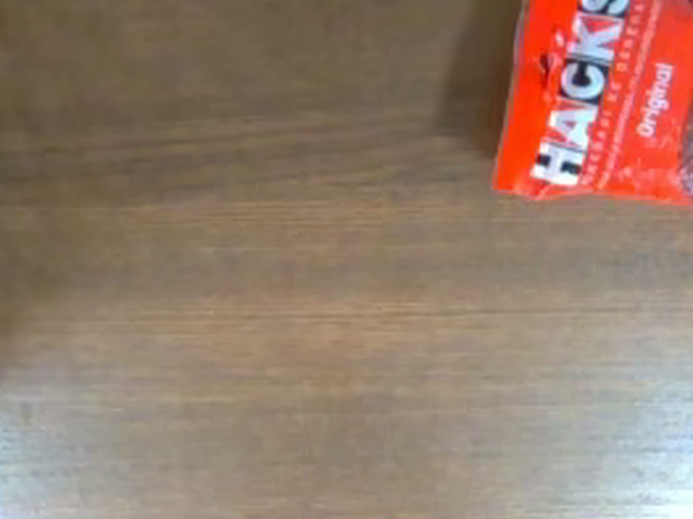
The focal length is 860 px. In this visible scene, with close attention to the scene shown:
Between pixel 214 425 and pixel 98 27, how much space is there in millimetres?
196

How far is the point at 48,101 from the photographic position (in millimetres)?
386

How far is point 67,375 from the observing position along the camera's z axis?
412mm

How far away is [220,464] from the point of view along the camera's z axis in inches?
16.60

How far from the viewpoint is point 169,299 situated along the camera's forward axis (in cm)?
40.5

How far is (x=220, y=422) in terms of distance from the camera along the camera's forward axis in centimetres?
41.7

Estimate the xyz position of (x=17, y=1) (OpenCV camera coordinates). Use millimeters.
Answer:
(-152, -119, 377)

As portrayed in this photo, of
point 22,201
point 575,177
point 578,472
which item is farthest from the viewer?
point 578,472

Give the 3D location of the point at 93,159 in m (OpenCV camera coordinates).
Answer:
(-0.118, -0.047, 0.391)

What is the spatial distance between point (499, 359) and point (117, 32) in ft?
0.766

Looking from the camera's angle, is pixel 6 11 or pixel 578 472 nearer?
pixel 6 11

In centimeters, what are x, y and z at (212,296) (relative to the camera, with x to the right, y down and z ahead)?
(-6.4, 1.7, 40.5)

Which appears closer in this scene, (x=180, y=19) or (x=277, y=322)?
(x=180, y=19)

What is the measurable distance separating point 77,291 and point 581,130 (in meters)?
0.240

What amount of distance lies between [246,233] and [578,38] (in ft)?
0.557

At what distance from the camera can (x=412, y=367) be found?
1.354 feet

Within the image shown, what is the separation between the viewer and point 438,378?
41.4cm

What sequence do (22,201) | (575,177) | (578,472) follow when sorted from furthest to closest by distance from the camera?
(578,472) > (22,201) > (575,177)

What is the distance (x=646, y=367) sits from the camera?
16.28 inches

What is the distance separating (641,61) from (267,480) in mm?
256

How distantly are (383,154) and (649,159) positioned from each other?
0.114 meters

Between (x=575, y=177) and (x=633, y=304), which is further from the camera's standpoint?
(x=633, y=304)

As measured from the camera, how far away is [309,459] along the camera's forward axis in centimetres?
42.1
